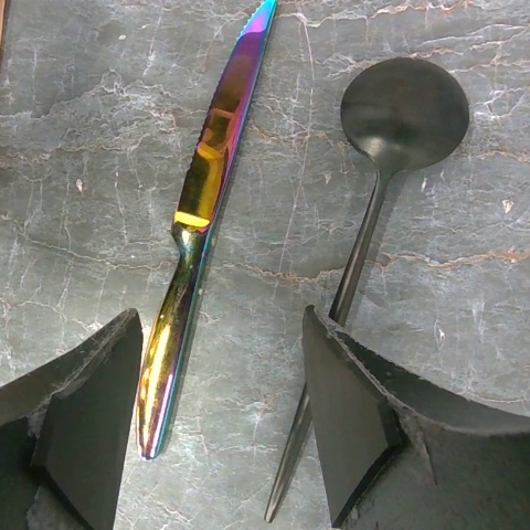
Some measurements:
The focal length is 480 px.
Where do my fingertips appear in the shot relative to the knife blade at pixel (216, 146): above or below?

In the shot, the fingertips are below the knife blade at pixel (216, 146).

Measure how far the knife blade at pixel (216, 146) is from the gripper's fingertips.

Looks like 9.5 cm.

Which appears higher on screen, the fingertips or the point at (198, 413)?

In the camera image, the fingertips appear higher than the point at (198, 413).

